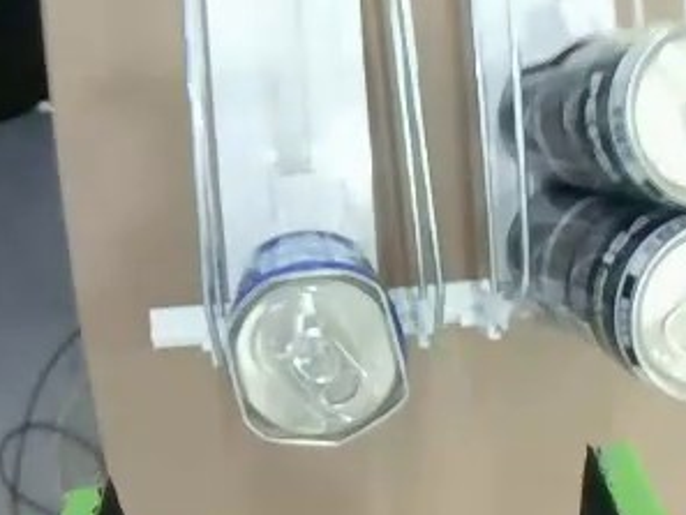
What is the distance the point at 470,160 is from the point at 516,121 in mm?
33

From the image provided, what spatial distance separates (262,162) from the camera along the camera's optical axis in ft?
1.16

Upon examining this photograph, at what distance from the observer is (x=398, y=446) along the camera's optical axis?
38.2cm

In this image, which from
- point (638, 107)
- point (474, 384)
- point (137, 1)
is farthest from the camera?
point (474, 384)

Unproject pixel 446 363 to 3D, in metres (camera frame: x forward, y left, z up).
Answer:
(0.379, -0.048, -0.049)

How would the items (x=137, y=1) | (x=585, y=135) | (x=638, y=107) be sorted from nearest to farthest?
(x=638, y=107), (x=585, y=135), (x=137, y=1)

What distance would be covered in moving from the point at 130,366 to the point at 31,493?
1083mm

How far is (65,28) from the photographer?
1.135ft

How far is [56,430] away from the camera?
129.1 centimetres

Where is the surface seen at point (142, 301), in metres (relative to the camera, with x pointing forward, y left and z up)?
(0.364, 0.089, -0.020)

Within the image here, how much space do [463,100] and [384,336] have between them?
167 millimetres

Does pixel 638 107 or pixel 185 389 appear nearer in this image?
pixel 638 107

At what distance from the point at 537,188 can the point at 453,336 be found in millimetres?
78

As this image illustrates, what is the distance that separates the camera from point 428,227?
368mm

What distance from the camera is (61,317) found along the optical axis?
50.06 inches

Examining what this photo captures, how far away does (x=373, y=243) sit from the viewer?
1.184ft

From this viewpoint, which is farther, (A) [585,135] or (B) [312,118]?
(B) [312,118]

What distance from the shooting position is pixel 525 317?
14.72 inches

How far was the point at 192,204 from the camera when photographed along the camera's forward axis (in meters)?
0.36

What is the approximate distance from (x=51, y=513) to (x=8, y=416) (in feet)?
0.60

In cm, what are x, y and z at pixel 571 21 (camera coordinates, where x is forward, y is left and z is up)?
(35.6, -10.3, 10.6)

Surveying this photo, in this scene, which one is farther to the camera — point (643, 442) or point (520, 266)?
point (643, 442)

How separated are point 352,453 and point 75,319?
3.246ft
